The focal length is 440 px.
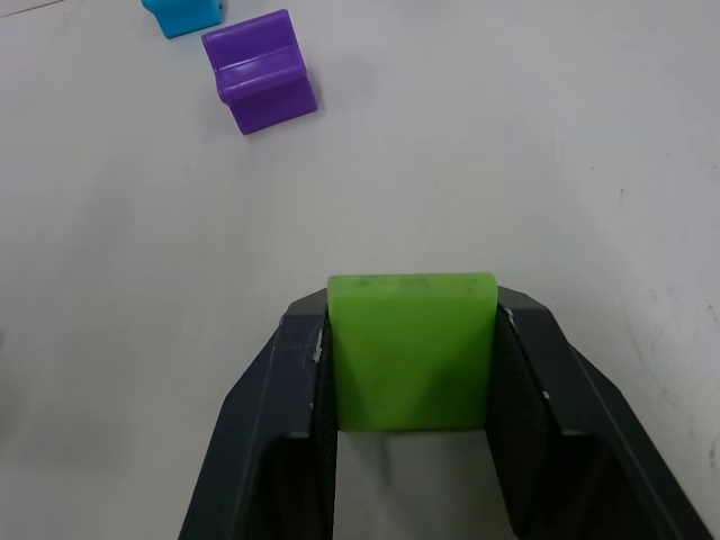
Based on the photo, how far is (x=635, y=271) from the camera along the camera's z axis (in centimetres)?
9.6

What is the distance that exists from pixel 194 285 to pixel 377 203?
55mm

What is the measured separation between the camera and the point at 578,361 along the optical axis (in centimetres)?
6.5

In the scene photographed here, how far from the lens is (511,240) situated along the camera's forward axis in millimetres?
107

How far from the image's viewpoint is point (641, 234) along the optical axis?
0.332 feet

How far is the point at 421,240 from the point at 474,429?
0.048 metres

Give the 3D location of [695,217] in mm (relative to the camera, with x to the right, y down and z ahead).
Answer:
(78, -11, 101)

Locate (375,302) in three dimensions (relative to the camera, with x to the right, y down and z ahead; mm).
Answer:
(3, 6, 76)

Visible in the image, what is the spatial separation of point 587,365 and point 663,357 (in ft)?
0.107

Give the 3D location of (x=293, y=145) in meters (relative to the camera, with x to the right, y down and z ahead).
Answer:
(-0.022, -0.040, 0.146)

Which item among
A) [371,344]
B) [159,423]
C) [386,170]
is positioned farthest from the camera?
[386,170]

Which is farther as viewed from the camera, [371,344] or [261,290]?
[261,290]

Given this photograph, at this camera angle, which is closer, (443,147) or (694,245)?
(694,245)

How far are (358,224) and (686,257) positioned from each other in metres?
0.077

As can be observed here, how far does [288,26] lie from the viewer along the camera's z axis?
5.68 inches

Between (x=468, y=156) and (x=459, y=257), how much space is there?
3.6 centimetres

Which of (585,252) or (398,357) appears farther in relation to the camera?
(585,252)

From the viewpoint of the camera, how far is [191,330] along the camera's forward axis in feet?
0.363

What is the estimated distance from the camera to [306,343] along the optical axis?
0.224ft

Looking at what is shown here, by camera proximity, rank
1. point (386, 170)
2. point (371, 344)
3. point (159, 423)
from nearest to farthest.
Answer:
point (371, 344), point (159, 423), point (386, 170)

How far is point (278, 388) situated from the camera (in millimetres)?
62

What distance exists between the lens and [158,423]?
98 millimetres

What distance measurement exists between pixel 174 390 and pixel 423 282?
0.065 m
